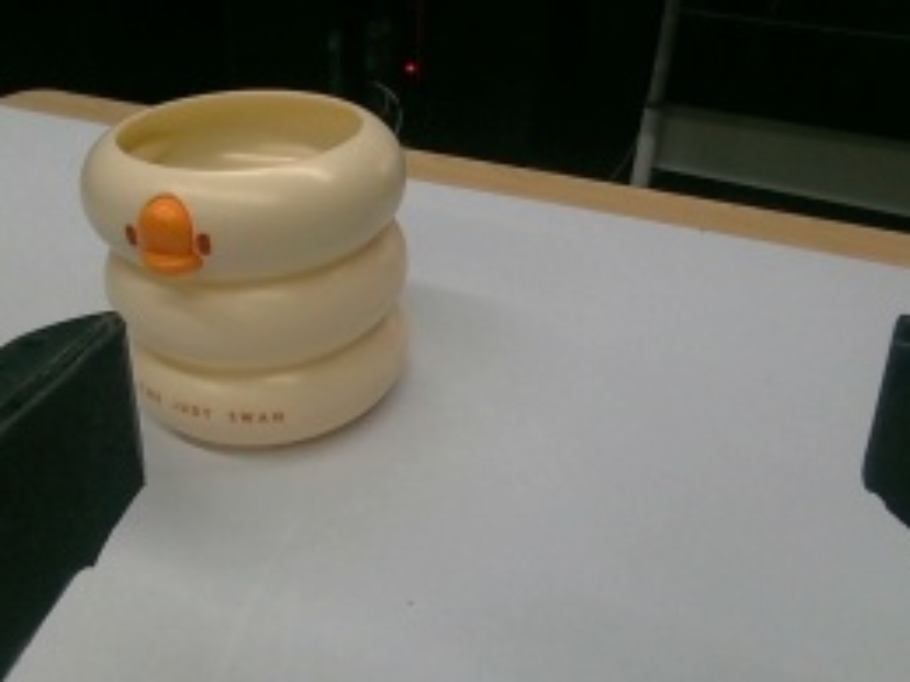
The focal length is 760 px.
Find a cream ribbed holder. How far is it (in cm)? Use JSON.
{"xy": [243, 183], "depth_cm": 20.8}
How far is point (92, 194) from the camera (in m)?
0.223
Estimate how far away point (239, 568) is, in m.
0.218
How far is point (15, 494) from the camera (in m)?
0.067
